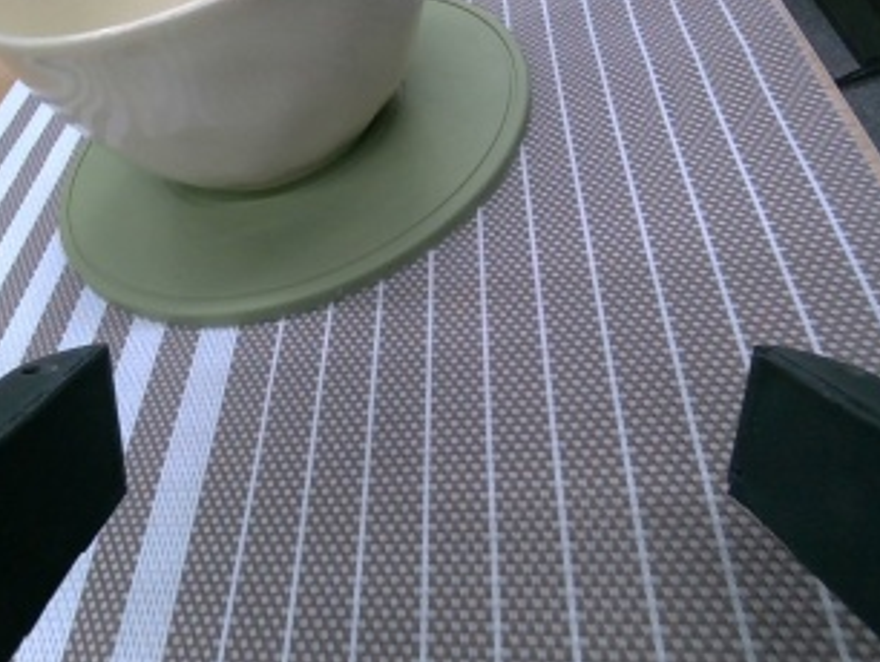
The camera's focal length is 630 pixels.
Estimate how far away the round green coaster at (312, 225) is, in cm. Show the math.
Real span: about 14.3 cm
Edge pixels: (83, 277), (527, 85)
Span in pixels = sqrt((527 - 83)^2 + (277 - 85)^2) = 484 px
Distance from the camera = focal length * real span / span in pixels = 630 * 14.3 / 484 = 18.6 cm
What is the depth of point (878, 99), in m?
1.007
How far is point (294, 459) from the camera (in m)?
0.137
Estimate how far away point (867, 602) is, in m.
0.067
